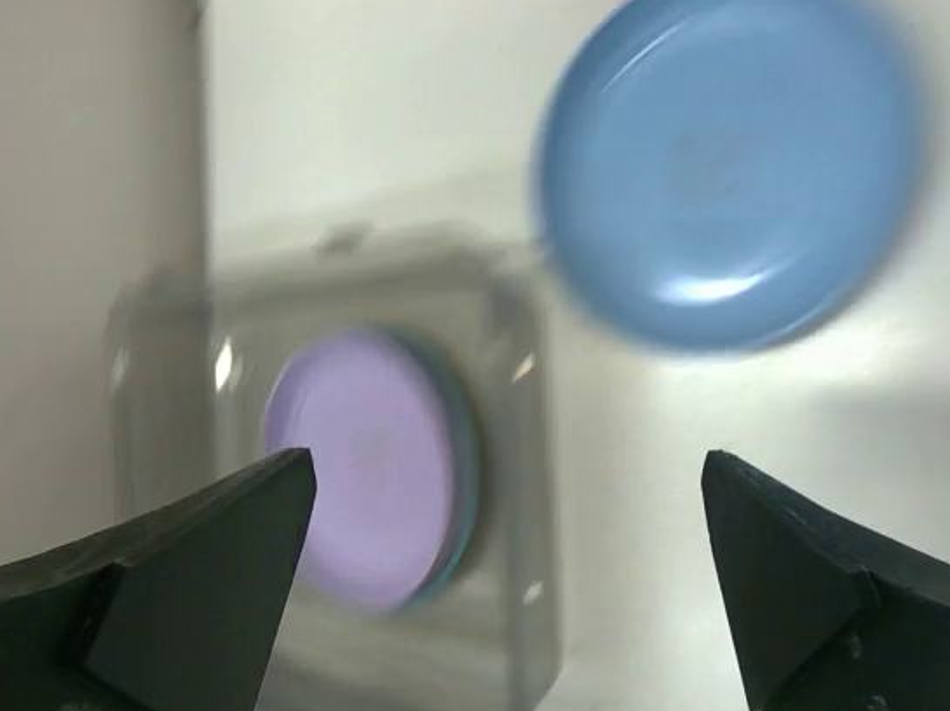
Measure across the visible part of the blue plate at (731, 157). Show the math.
True size ≈ 19.9 cm
Opposite edges: (541, 158), (921, 158)
Size in the image = 921 − 541 = 380 px
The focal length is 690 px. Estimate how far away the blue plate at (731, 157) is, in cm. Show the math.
Distance = focal length × true size ÷ size in the image = 690 × 19.9 ÷ 380 = 36.1 cm
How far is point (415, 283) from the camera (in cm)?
49.5
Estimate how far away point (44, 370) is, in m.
0.58
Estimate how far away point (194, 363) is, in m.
0.64
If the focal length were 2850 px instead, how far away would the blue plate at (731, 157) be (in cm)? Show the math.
Distance = focal length × true size ÷ size in the image = 2850 × 19.9 ÷ 380 = 149.2 cm
